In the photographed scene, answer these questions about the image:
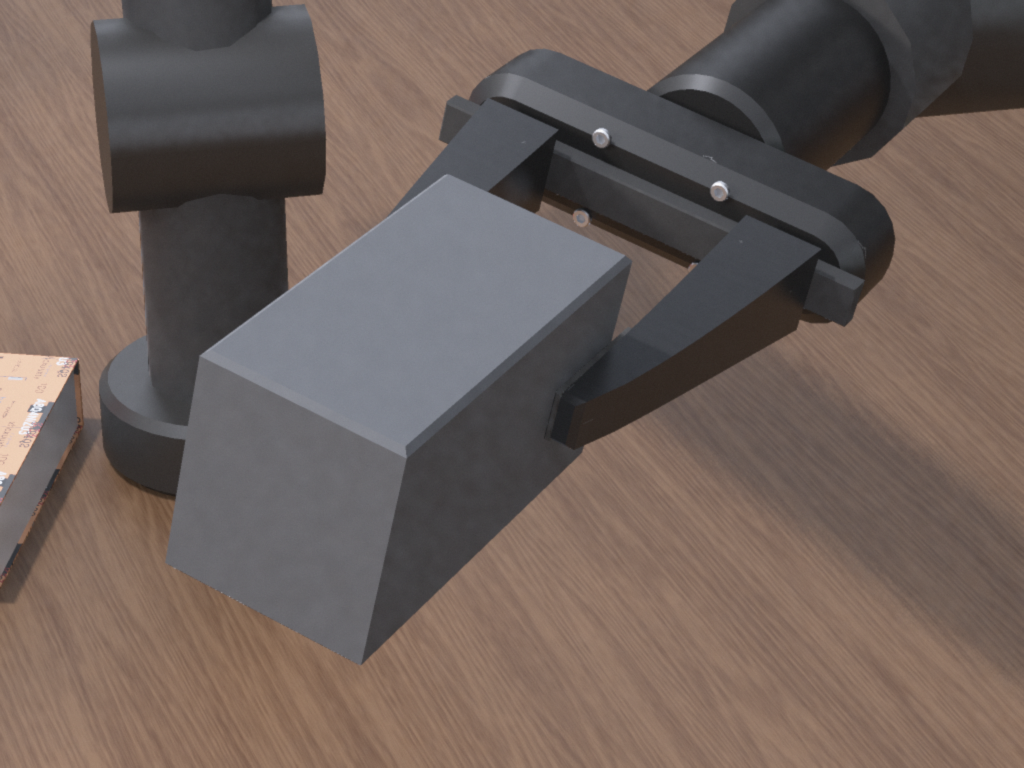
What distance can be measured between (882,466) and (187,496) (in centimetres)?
65.3

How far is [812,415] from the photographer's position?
1.258 m

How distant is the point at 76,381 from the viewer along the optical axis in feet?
4.052

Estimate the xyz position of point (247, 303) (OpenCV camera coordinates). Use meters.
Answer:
(-0.107, -0.033, 1.174)

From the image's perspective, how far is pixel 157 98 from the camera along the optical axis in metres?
1.117

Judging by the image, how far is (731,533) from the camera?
46.25 inches

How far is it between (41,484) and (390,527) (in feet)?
2.075

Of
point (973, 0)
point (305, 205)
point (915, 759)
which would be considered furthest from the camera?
point (305, 205)

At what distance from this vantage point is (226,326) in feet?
3.854

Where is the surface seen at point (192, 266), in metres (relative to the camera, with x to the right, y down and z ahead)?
(-0.128, -0.047, 1.161)

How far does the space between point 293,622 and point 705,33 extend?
106.6 cm

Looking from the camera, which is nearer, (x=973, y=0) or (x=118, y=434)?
(x=973, y=0)

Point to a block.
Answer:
[389, 414]

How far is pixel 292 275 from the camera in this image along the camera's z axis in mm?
1372

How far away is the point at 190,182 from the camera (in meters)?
1.134

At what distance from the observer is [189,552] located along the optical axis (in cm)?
61.5

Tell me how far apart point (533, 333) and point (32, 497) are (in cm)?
60.0

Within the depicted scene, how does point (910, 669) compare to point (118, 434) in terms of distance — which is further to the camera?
point (118, 434)
